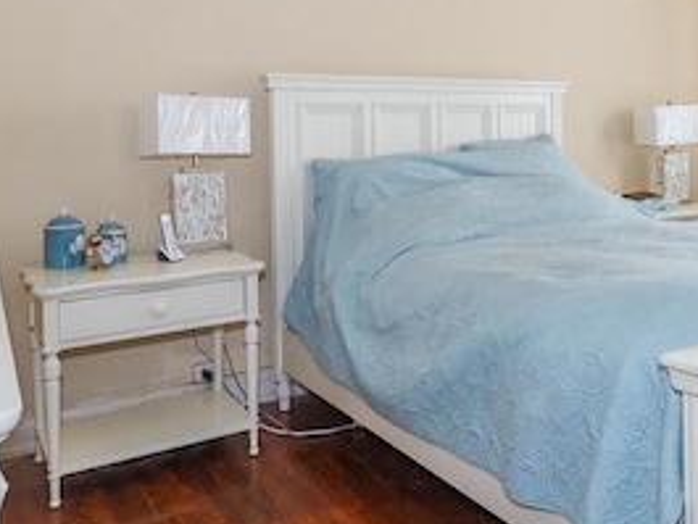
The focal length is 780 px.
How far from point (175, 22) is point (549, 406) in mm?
2159

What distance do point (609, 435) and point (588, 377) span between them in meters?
0.13

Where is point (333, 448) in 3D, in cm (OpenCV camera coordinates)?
(-4, 65, 290)

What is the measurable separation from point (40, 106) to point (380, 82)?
4.28ft

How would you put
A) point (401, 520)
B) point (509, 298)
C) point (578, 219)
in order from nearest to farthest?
point (509, 298), point (401, 520), point (578, 219)

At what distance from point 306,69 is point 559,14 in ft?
5.02

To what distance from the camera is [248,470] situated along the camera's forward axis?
2.78 m

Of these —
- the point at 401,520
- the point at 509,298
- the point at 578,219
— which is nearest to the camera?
the point at 509,298

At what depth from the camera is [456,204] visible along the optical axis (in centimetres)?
271

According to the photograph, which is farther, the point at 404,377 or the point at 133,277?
the point at 133,277

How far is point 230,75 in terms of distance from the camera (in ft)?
10.4

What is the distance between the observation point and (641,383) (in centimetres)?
148

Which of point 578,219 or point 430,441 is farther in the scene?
point 578,219

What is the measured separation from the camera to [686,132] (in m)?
4.00

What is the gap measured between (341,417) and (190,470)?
628 mm

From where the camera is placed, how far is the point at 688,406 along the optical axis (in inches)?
54.5

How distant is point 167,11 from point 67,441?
157 cm

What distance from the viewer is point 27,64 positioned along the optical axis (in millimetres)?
2852

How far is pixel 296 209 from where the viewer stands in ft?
10.5

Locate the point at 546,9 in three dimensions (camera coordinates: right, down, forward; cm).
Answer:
(105, -134, 391)

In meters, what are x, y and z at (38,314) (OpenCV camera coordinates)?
(-0.97, 0.15, 2.69)

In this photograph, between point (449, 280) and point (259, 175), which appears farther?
point (259, 175)

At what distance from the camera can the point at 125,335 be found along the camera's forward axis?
2.63 metres
